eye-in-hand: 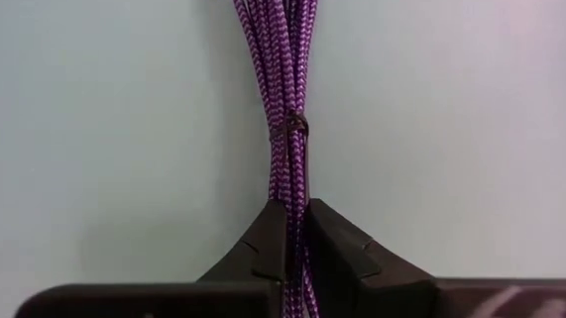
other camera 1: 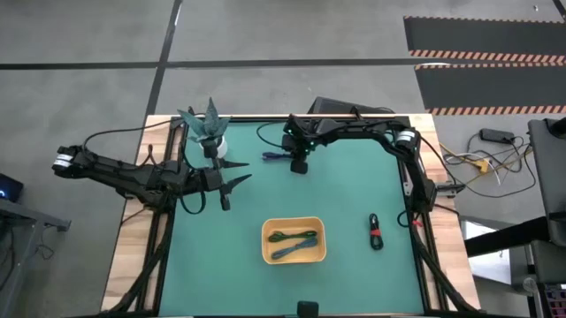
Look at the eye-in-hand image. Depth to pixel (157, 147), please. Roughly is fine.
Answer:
roughly 12 centimetres
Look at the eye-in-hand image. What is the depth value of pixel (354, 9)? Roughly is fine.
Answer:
roughly 13 centimetres
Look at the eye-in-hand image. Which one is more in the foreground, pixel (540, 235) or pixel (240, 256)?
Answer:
pixel (240, 256)
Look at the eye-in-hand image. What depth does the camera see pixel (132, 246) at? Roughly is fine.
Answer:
roughly 12 centimetres
